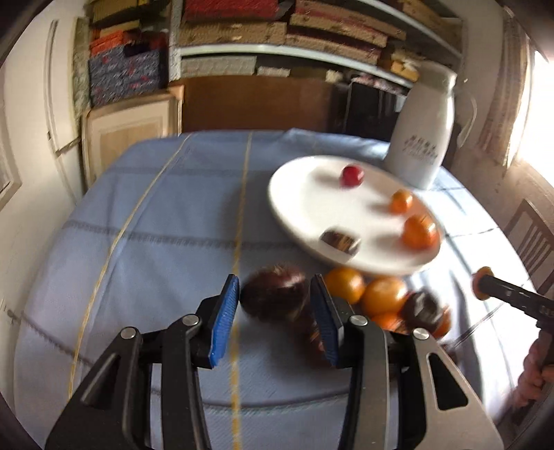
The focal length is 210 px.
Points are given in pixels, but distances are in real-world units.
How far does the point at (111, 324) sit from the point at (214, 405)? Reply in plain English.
The point at (214, 405) and the point at (111, 324) are 4.7 inches apart.
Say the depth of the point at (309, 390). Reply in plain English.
Looking through the camera, the point at (309, 390) is about 5.1 inches away.
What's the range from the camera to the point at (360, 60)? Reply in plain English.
The z-distance from the camera to the point at (360, 60) is 32.9 inches.
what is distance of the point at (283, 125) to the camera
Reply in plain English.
The image puts the point at (283, 125) at a depth of 41.0 inches.
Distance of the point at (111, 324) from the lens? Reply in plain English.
The camera is separated from the point at (111, 324) by 5.6 inches.
